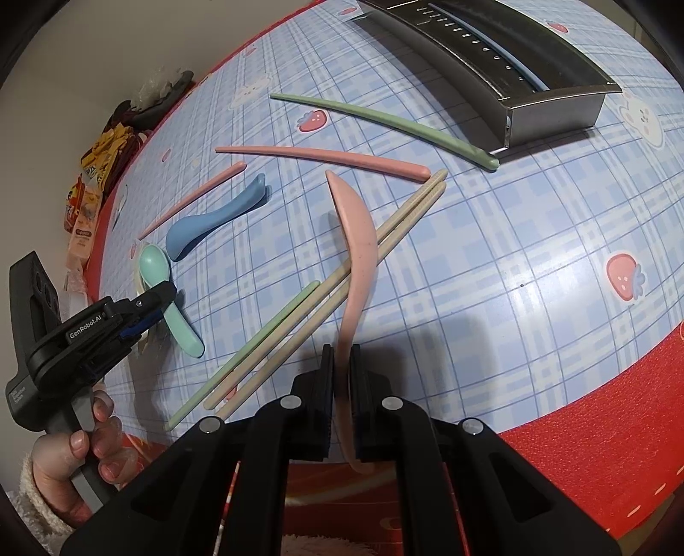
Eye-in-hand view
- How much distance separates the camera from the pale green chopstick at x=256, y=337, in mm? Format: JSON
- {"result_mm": 157}
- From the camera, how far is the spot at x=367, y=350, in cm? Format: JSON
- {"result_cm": 12.8}
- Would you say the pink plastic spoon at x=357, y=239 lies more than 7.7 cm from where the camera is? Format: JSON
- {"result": true}
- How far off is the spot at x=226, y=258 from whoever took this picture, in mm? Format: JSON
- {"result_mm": 188}
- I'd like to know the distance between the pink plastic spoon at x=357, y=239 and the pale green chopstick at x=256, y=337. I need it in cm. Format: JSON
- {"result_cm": 9.6}
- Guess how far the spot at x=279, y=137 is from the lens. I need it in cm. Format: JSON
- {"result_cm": 19.1}
